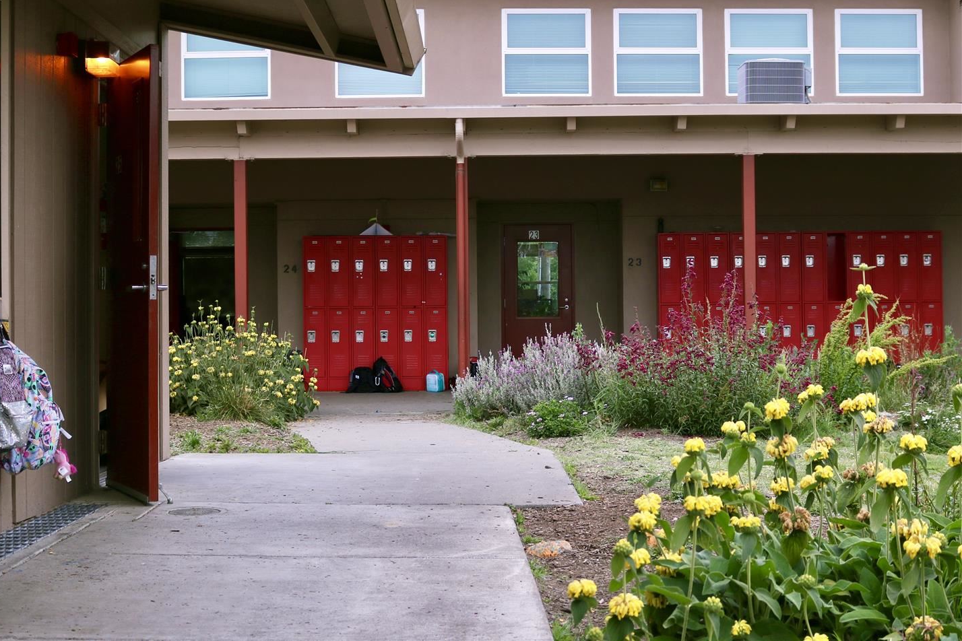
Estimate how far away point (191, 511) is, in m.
5.105
